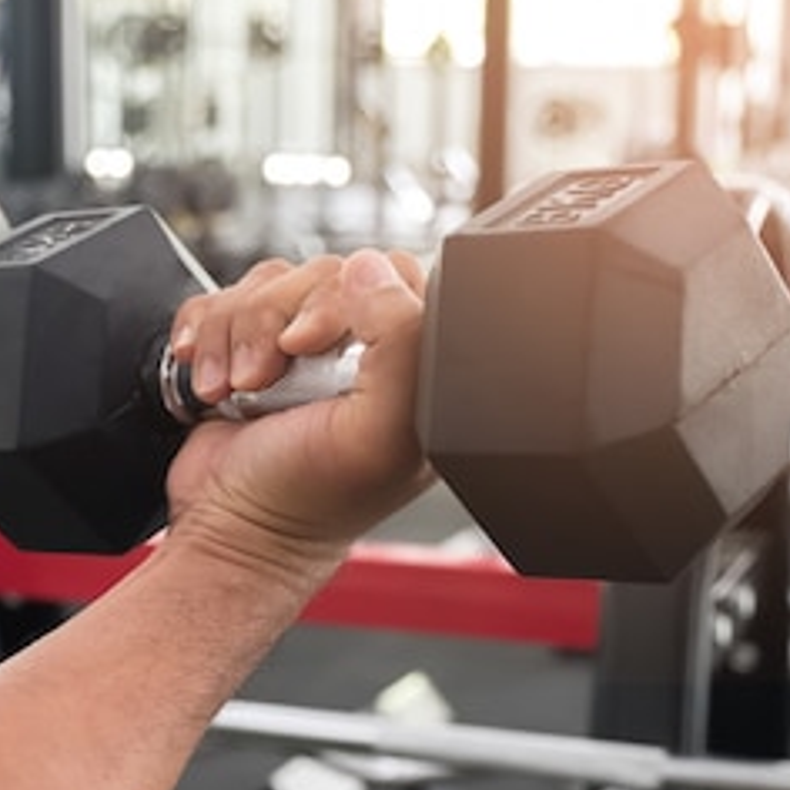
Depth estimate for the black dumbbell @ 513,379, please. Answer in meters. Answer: 1.01
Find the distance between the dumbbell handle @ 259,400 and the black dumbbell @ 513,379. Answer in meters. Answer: 0.12
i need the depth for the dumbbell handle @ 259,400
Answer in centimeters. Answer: 110
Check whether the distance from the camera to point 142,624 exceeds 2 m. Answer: No
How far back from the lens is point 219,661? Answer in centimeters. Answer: 107
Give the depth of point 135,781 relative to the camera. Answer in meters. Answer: 1.04
